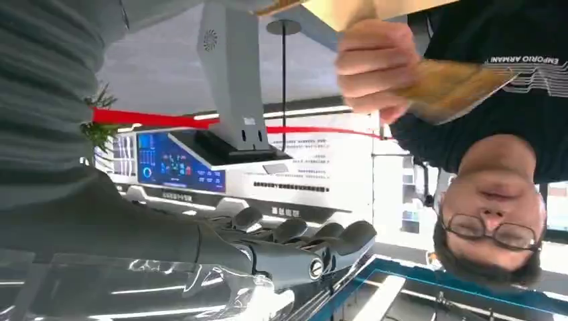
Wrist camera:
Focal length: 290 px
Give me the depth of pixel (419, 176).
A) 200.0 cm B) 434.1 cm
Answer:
A
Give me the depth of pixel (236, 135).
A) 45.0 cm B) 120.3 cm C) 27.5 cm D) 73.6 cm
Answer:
B
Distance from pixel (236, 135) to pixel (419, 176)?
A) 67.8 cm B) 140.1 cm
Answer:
B
